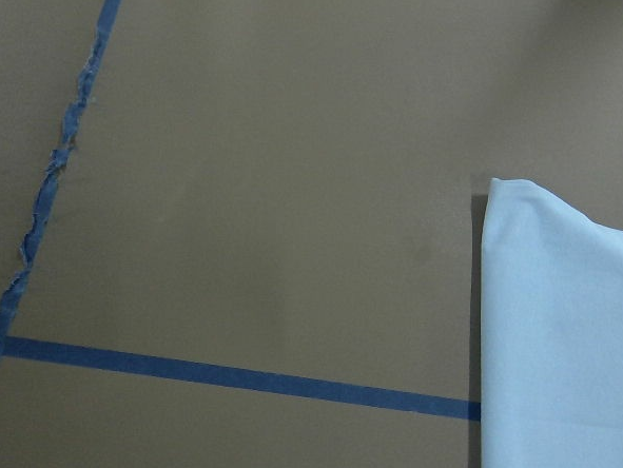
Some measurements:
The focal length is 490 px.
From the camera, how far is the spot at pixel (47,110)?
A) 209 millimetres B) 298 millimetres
B)
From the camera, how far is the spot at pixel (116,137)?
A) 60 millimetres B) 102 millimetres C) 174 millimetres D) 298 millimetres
D)
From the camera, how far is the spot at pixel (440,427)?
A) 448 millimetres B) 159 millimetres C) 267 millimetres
C)
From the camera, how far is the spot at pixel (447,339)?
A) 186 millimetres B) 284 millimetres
B)
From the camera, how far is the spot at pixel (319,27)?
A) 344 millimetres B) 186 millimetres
A)
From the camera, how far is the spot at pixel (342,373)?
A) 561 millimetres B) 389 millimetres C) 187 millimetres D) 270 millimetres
D)
